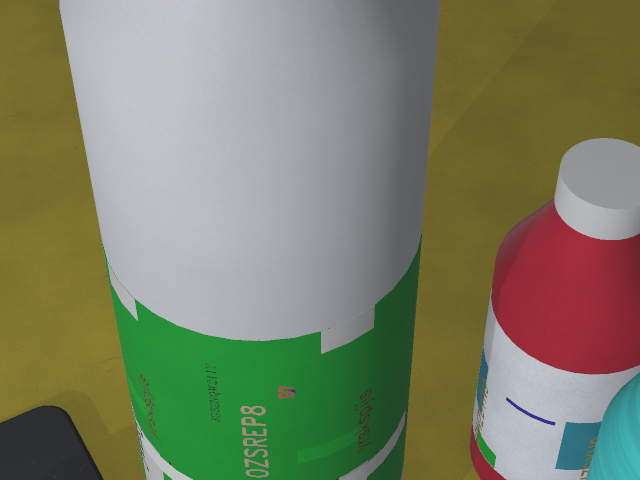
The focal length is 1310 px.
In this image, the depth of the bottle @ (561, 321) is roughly 15.7 inches.
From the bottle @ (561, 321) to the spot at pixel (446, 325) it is 5.4 inches.
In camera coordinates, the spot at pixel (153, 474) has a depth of 16.2 inches.
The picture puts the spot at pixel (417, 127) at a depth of 12.2 inches.
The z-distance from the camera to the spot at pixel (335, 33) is 10.8 inches.
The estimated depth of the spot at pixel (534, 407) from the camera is 16.9 inches.
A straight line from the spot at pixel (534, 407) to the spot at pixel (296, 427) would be 4.1 inches long.
